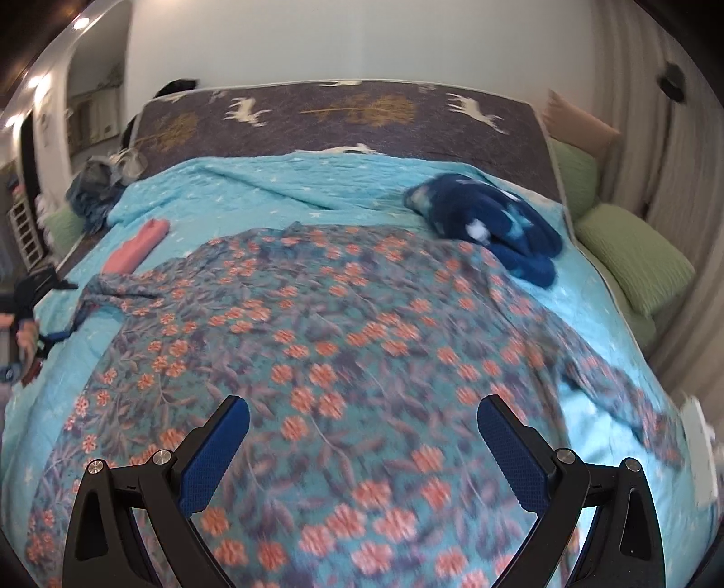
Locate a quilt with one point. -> (x=271, y=190)
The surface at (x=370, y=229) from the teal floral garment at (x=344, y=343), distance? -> 23.1 centimeters
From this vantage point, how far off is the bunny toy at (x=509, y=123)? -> can't see any bunny toy
